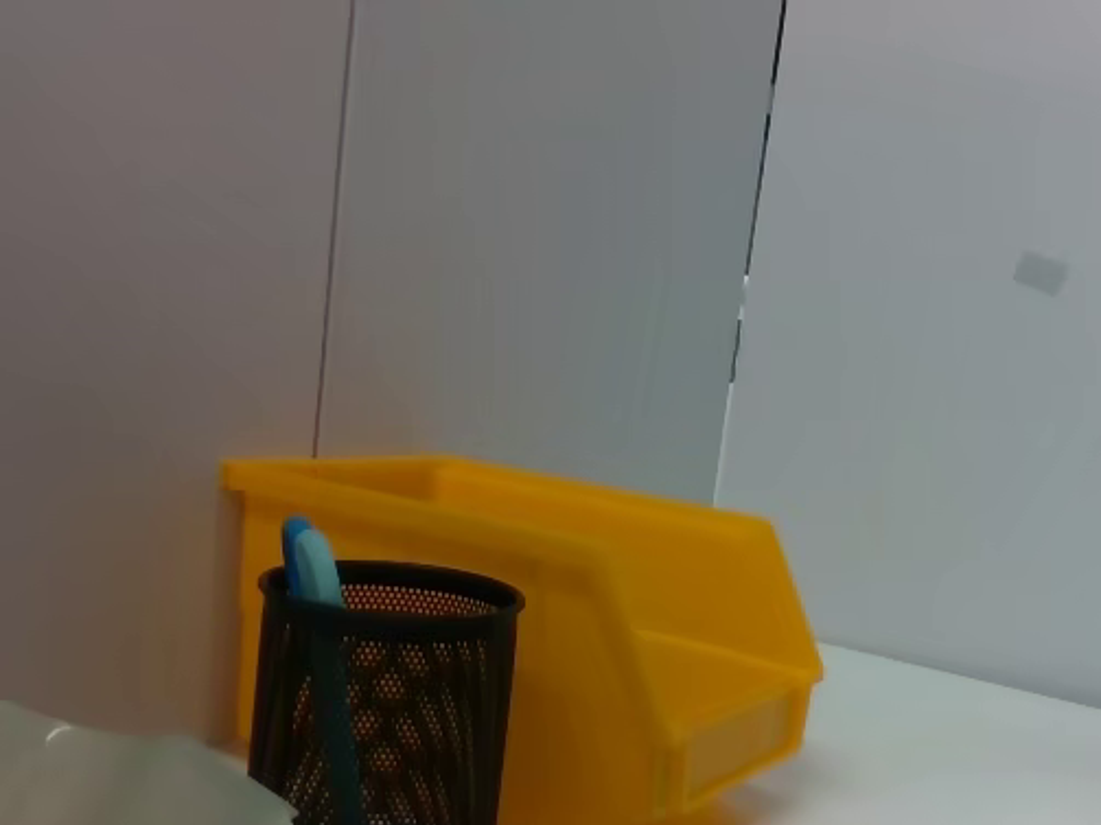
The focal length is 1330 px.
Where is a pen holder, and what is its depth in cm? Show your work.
Position in the image: (386, 745)
Endpoints: (250, 724), (504, 755)
Apparent span = sqrt((504 - 250)^2 + (755 - 724)^2) = 256 px
Real span: about 7.9 cm
Distance = focal length * real span / apparent span = 1330 * 7.9 / 256 = 41.0 cm
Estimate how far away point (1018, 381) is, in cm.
86.1
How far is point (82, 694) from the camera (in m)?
0.500
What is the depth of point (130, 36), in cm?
46.7
